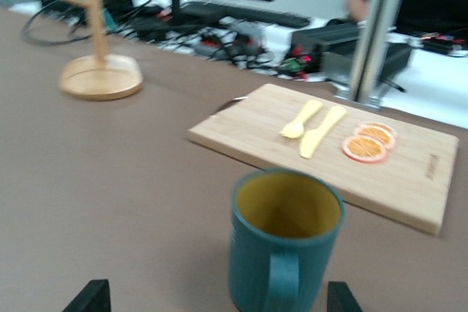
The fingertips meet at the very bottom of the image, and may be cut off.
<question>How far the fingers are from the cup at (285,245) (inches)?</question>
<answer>3.1 inches</answer>
